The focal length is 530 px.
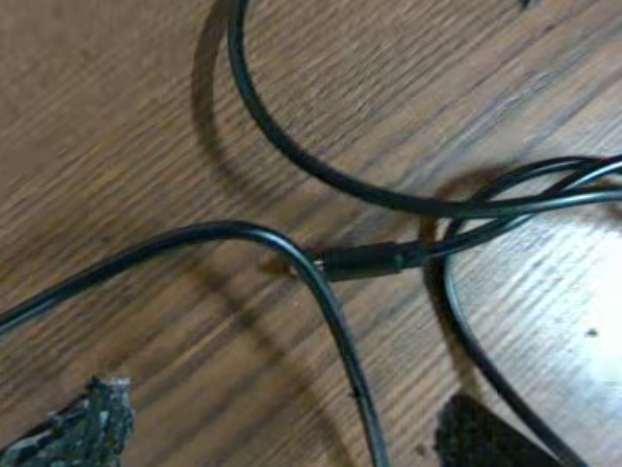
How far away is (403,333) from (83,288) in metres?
0.071

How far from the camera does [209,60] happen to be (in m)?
0.119

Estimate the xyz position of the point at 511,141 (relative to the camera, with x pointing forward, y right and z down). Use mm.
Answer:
(129, 49, -22)

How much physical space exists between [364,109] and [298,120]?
1.6 centimetres

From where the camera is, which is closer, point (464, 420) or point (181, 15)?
point (464, 420)

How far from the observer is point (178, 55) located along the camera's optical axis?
118mm

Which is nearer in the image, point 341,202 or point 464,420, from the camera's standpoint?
point 464,420

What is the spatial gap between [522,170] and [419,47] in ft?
0.127

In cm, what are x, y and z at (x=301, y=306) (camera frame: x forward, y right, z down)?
(11.8, -0.2, 1.6)

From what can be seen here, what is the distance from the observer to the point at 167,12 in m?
0.118

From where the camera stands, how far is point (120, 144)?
11.4 centimetres

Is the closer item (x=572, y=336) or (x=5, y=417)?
(x=5, y=417)

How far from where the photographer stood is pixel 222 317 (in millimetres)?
115

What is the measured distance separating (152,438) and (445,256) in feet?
0.251

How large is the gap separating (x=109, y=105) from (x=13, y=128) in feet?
0.068

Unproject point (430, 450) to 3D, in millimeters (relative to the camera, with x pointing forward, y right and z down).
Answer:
(120, 27, 49)

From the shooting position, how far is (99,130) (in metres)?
0.113

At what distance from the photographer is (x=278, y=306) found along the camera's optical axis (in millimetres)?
117

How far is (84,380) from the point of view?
10.9 cm

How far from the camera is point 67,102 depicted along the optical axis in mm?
113

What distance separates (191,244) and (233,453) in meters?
0.046
